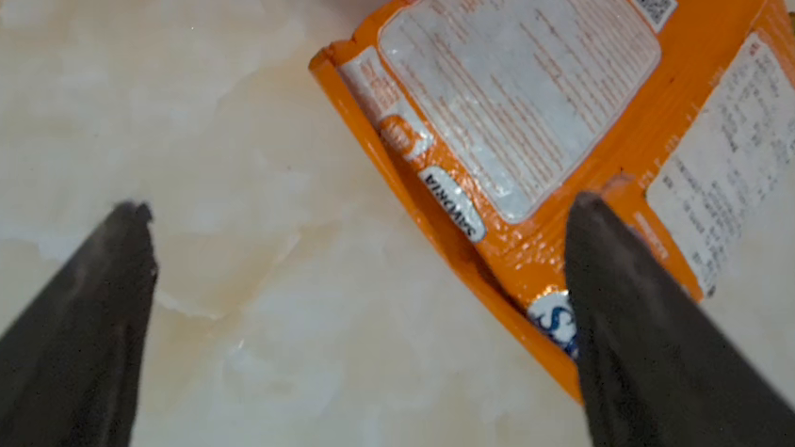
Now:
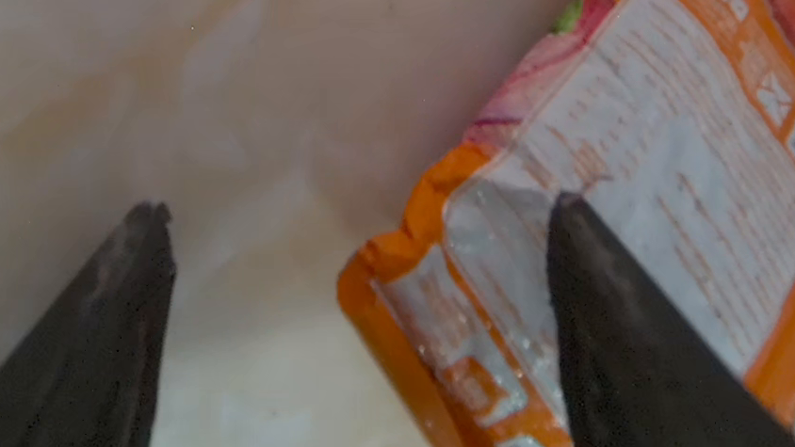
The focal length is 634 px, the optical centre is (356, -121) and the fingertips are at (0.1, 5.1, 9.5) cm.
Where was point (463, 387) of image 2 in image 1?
[393, 133]
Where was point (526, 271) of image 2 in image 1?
[430, 64]
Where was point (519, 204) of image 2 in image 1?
[426, 26]
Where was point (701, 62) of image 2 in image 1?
out of view
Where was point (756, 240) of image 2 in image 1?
[602, 57]
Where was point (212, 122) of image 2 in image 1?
out of view
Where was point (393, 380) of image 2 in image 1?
[348, 124]
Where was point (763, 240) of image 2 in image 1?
[608, 58]
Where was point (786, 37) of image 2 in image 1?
out of view
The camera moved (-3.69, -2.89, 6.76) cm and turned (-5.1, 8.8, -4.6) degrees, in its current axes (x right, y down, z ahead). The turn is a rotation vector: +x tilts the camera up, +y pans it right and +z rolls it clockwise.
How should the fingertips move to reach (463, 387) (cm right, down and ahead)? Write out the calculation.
In image 1: (393, 133)
Lens distortion: small
With the camera's turn undone = (393, 133) rotated by (5.1, -8.8, 4.6) degrees = (278, 69)
Disparity in y = 69 - 387 = -318 px
Pixels from centre = 69 - (-121) = 190 px
Depth = (focal length * move down - pixels from centre * move ahead) / disparity = (634 * (-2.89) - 190 * 6.76) / (-318) = (-1832.26 - 1284.4) / (-318) = -3116.66 / (-318) = 9.8 cm
Right of the camera ≈ 1.7 cm
Down from the camera ≈ 7.3 cm
Offset = (right, down, depth) - fingertips = (1.7, 7.3, 9.8) - (0.1, 5.1, 9.5) = (1.6, 2.2, 0.3) cm
Would closing now pinch that exact spot? no
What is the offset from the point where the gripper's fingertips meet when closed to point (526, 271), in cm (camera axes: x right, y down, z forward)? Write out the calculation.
In image 1: (430, 64)
Lens distortion: small
With the camera's turn undone = (430, 64) rotated by (5.1, -8.8, 4.6) degrees = (319, 5)
Disparity in y = 5 - 271 = -266 px
Pixels from centre = 5 - (-121) = 126 px
Depth = (focal length * move down - pixels from centre * move ahead) / disparity = (634 * (-2.89) - 126 * 6.76) / (-266) = (-1832.26 - 851.76) / (-266) = -2684.02 / (-266) = 10.1 cm
Right of the camera ≈ 2.7 cm
Down from the camera ≈ 5.8 cm
Offset = (right, down, depth) - fingertips = (2.7, 5.8, 10.1) - (0.1, 5.1, 9.5) = (2.6, 0.7, 0.6) cm
Would closing now pinch that exact spot? maybe
